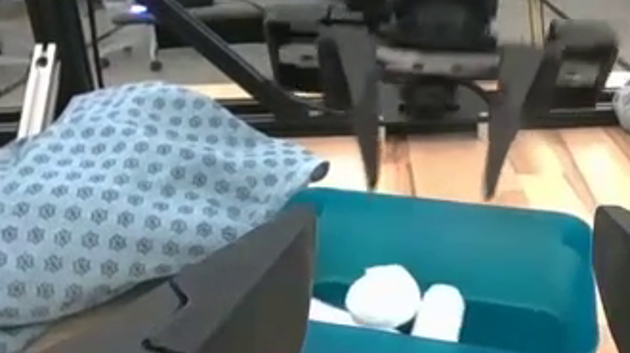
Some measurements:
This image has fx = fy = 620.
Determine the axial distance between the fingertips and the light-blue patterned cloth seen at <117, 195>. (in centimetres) Roughly 24 centimetres.
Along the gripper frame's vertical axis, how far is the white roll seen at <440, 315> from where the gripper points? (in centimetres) Down by 16 centimetres.
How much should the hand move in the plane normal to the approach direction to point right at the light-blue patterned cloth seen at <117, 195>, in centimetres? Left by 19 centimetres, down by 12 centimetres.
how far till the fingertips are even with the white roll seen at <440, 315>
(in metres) Roughly 0.19 metres.
